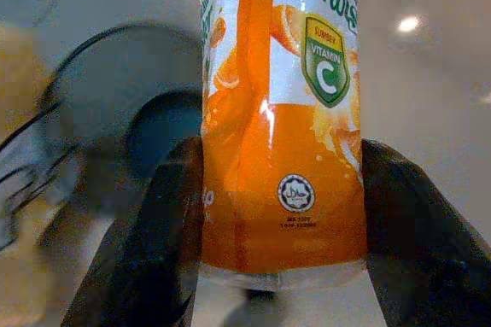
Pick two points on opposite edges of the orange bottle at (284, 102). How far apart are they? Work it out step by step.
Actual size ≈ 4.0 cm
Opposite edges: (204, 104), (359, 102)
Apparent size = sqrt((359 - 204)^2 + (104 - 102)^2) = 155 px
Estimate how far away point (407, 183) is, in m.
0.07
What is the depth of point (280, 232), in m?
0.08
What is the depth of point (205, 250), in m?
0.08
